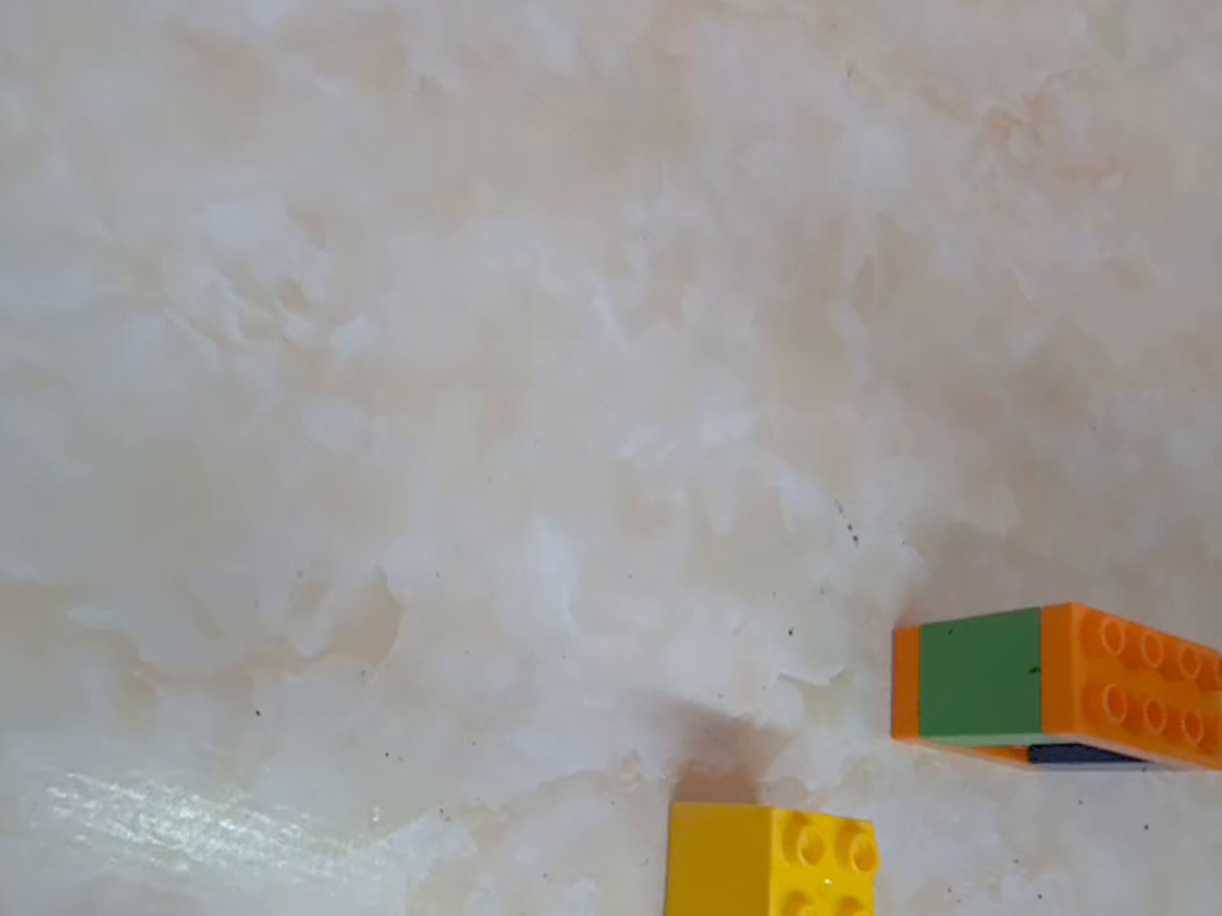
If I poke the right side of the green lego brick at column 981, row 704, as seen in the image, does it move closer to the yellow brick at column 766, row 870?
yes
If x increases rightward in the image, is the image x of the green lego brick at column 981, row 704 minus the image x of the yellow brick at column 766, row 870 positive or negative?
positive
